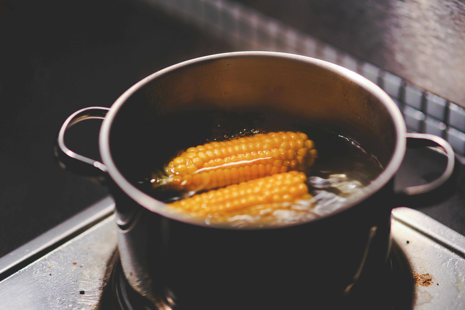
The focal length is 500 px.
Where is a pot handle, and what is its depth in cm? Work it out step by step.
Location: (75, 157)
Endpoints: (78, 174), (81, 109)
Size in the image = sqrt((81 - 78)^2 + (174 - 109)^2) = 65 px
Physical size: about 4.6 cm
Depth = focal length * physical size / size in the image = 500 * 4.6 / 65 = 35.4 cm
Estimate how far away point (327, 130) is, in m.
0.475
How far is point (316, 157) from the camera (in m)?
0.479
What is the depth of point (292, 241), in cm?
29.7
